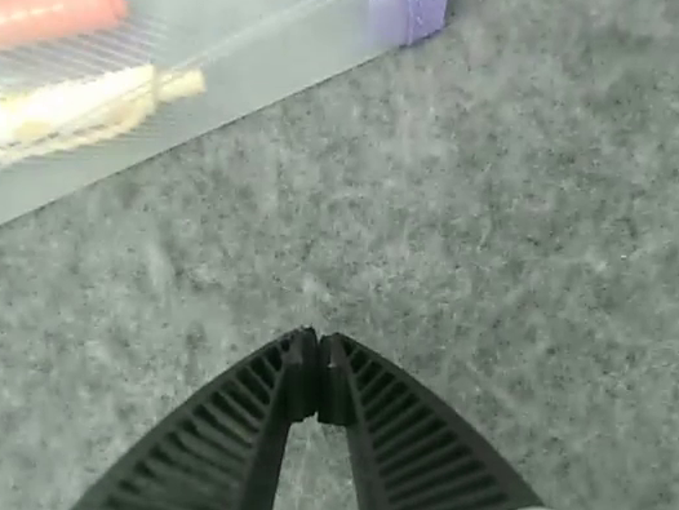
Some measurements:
depth to the point at (266, 158): 14.8 cm
the point at (39, 141) distance from lens: 14.8 cm
distance camera to the point at (637, 302): 14.4 cm
